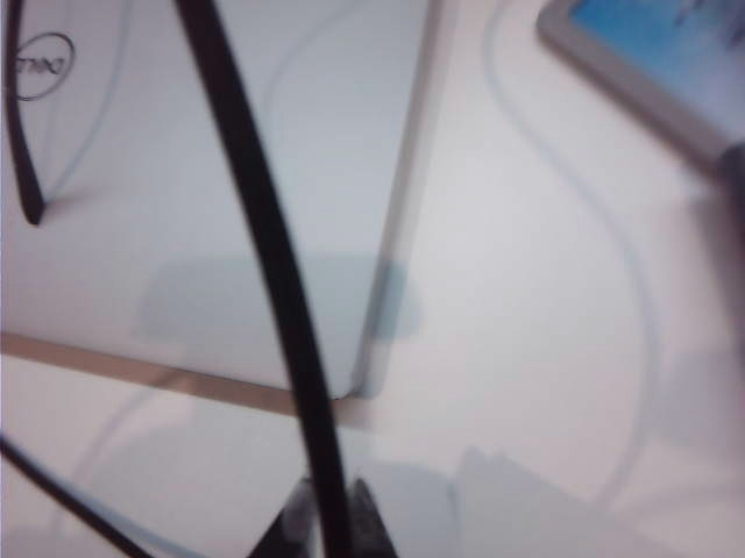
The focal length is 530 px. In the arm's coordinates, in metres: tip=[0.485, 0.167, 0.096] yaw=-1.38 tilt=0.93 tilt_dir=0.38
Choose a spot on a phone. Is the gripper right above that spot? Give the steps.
Phone: pixel (671, 55)
Going straight down, the gripper lands at: (400, 481)
Error right in the image ≈ 0.086 m
Error up in the image ≈ 0.122 m
Image right, in the arm's axes = (cos(yaw), sin(yaw)) = (cos(-1.38), sin(-1.38)) = (0.190, -0.982)
Image up, in the arm's axes = (-sin(yaw), cos(yaw)) = (0.982, 0.190)
Move = error right · image right + error up · image up = 0.086 · (0.190, -0.982) + 0.122 · (0.982, 0.190) = (0.136, -0.061) m
New position = tip + move = (0.485, 0.167) + (0.136, -0.061) = (0.621, 0.106) m
Distance to move = √(0.136² + (-0.061)²) = 0.149 m
Lined up (within 0.02 m)? 0.149 ≥ 0.02, so no
